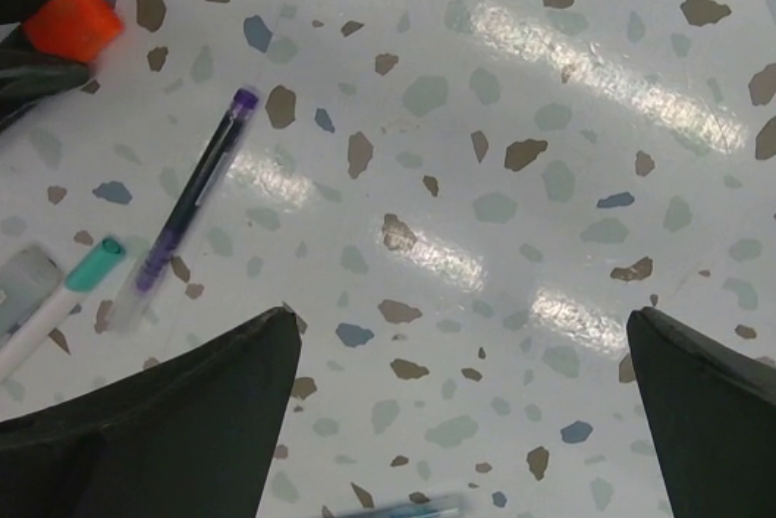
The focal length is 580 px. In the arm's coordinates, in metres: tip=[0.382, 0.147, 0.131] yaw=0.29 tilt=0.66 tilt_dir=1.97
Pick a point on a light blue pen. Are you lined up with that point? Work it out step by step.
Light blue pen: pixel (446, 511)
Where the gripper would land, going straight down: (486, 227)
Gap right in the picture ≈ -0.020 m
Gap up in the picture ≈ -0.151 m
Picture right, in the arm's axes = (cos(yaw), sin(yaw)) = (cos(0.29), sin(0.29)) = (0.958, 0.286)
Picture up, in the arm's axes = (-sin(yaw), cos(yaw)) = (-0.286, 0.958)
Move = gap right × picture right + gap up × picture up = -0.020 × (0.958, 0.286) + (-0.151) × (-0.286, 0.958) = (0.024, -0.150) m
Target = tip + move = (0.382, 0.147) + (0.024, -0.150) = (0.406, -0.003) m
Distance to move = √(0.024² + (-0.150)²) = 0.152 m
Lined up (within 0.02 m)? 0.152 ≥ 0.02, so no
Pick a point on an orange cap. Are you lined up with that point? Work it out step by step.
Orange cap: pixel (75, 24)
Where the gripper would land, going straight down: (486, 227)
Gap right in the picture ≈ -0.176 m
Gap up in the picture ≈ 0.089 m
Picture right, in the arm's axes = (cos(yaw), sin(yaw)) = (cos(0.29), sin(0.29)) = (0.958, 0.286)
Picture up, in the arm's axes = (-sin(yaw), cos(yaw)) = (-0.286, 0.958)
Move = gap right × picture right + gap up × picture up = -0.176 × (0.958, 0.286) + 0.089 × (-0.286, 0.958) = (-0.194, 0.035) m
Target = tip + move = (0.382, 0.147) + (-0.194, 0.035) = (0.188, 0.182) m
Distance to move = √((-0.194)² + 0.035²) = 0.197 m
Lined up (within 0.02 m)? 0.197 ≥ 0.02, so no
